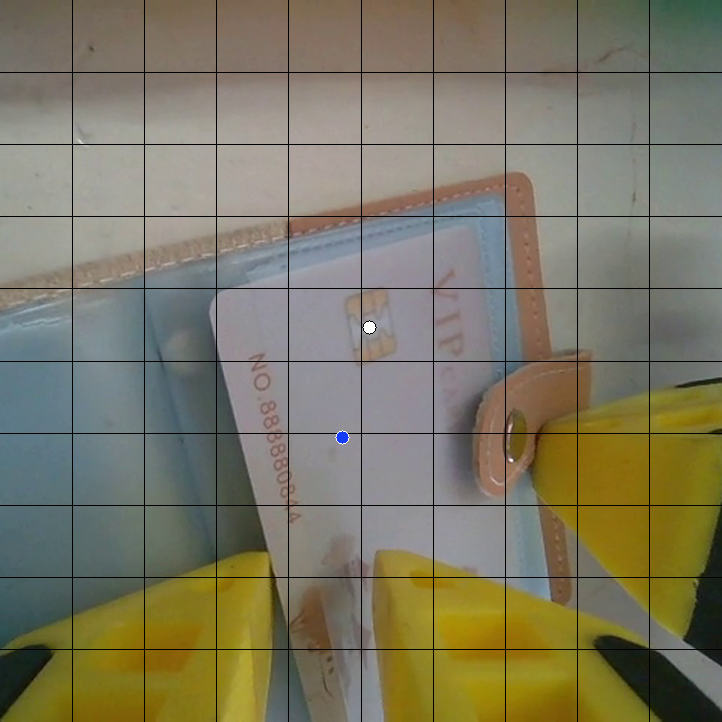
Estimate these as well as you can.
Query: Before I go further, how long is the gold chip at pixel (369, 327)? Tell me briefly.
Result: Best guess, 12 mm.
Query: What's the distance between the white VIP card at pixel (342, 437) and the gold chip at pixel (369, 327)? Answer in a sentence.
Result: My estimate is 19 mm.
